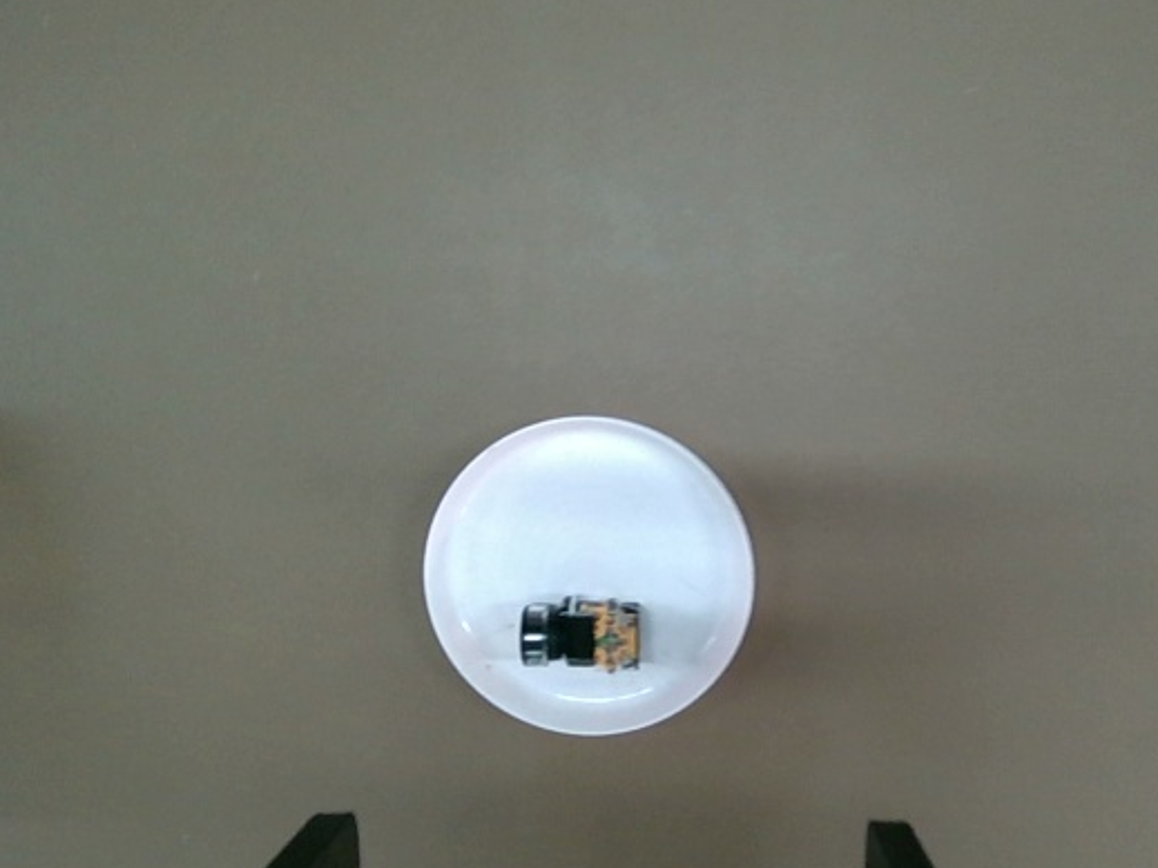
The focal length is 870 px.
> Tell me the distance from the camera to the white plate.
0.491 metres
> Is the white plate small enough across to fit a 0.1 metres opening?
no
